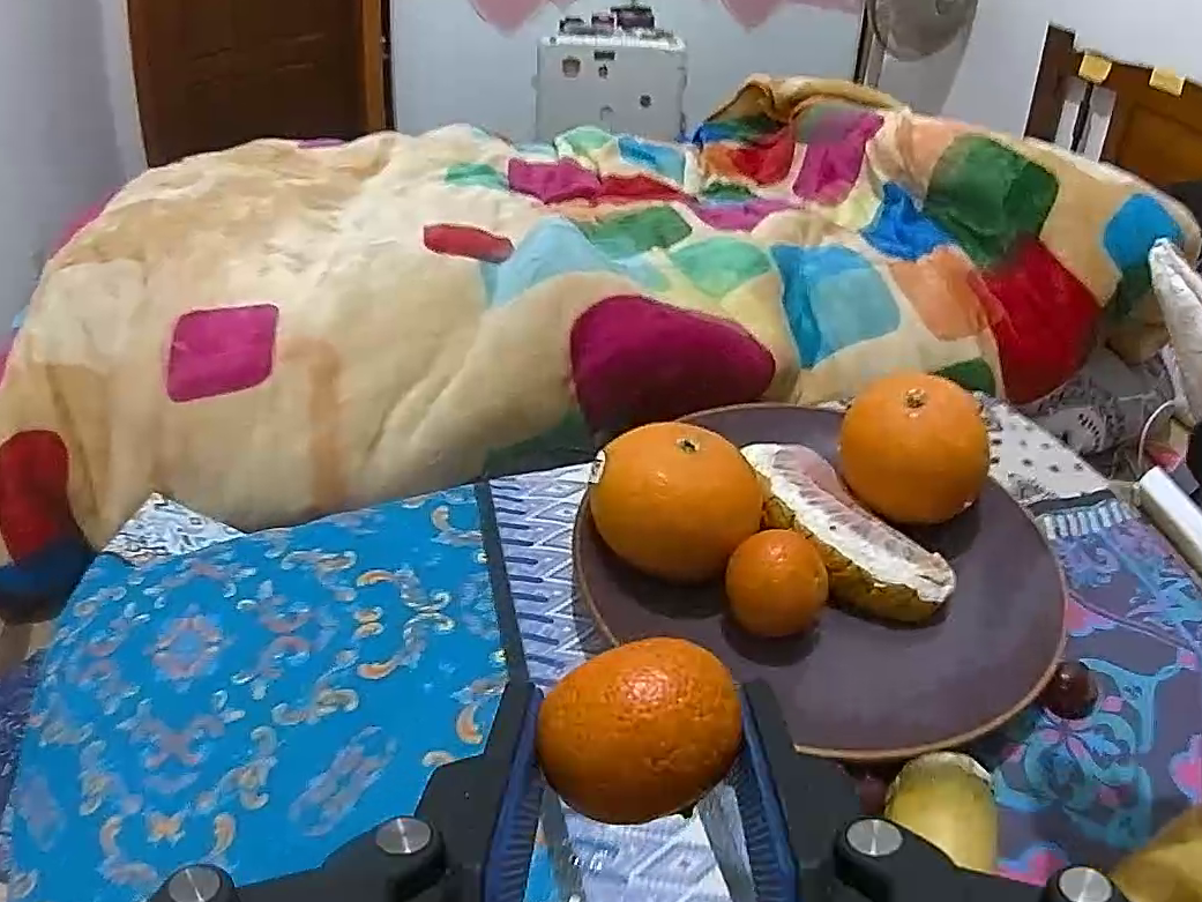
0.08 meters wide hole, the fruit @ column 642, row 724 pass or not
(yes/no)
yes
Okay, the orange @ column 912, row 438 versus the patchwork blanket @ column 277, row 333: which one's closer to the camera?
the orange
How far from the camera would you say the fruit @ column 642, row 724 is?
~0.097 meters
